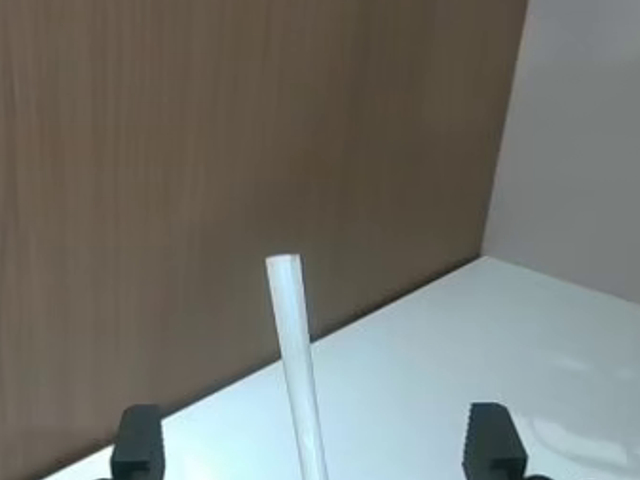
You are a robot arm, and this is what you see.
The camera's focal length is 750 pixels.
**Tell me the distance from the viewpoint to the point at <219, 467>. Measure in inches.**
Maybe 16.7 inches.

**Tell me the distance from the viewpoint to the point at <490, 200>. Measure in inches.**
Maybe 31.7 inches.

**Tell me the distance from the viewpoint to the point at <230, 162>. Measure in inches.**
Maybe 17.8 inches.

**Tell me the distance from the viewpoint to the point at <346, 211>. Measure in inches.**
Maybe 22.7 inches.

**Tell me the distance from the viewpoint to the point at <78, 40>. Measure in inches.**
Maybe 13.5 inches.

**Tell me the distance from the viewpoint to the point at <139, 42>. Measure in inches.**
Maybe 14.6 inches.

